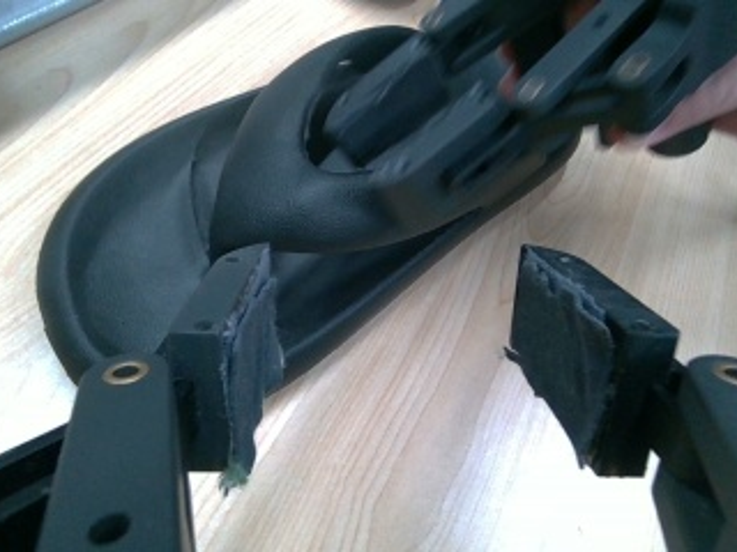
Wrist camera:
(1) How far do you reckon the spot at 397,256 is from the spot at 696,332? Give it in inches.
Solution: 6.6 in
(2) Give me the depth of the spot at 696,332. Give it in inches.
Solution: 10.3 in
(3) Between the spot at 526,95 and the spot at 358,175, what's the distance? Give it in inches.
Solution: 2.1 in
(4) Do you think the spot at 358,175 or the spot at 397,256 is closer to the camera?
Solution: the spot at 358,175
